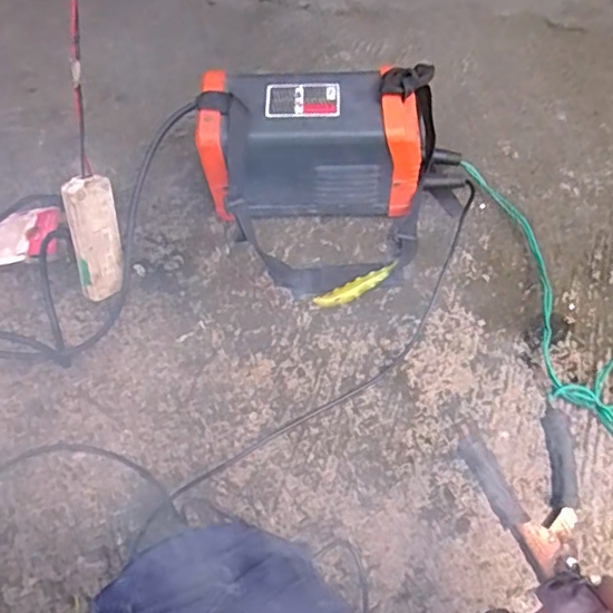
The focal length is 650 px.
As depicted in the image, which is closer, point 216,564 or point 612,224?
point 216,564

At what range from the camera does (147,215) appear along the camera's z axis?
0.873 metres

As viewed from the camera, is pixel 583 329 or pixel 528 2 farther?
pixel 528 2

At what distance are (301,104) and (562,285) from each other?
384 millimetres

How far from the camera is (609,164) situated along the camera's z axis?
0.892 meters

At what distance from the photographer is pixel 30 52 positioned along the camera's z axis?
108.8 cm

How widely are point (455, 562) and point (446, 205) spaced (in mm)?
437

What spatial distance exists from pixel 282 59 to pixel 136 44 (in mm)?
251

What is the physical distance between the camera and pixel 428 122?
77.5 cm

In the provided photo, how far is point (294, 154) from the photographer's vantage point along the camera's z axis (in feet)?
2.430

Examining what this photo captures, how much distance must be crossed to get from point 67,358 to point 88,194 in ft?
0.680

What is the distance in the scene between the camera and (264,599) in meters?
0.412

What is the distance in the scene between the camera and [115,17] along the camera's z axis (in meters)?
1.049

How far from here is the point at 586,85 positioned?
0.979 metres

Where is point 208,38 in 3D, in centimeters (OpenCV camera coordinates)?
(-15.3, -42.1, 102.6)

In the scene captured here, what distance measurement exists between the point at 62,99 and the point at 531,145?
2.303ft

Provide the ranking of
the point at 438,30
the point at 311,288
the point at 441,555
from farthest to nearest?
1. the point at 438,30
2. the point at 311,288
3. the point at 441,555

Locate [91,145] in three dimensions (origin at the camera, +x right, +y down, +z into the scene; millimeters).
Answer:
(-314, -235, 956)

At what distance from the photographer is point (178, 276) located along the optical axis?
0.826 m

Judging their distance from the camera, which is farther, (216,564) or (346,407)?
(346,407)

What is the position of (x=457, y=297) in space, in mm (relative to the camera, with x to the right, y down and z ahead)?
(183, -11, 793)

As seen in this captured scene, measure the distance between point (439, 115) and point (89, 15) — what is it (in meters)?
0.573

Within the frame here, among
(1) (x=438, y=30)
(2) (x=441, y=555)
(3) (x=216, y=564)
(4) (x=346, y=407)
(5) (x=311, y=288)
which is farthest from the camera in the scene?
(1) (x=438, y=30)
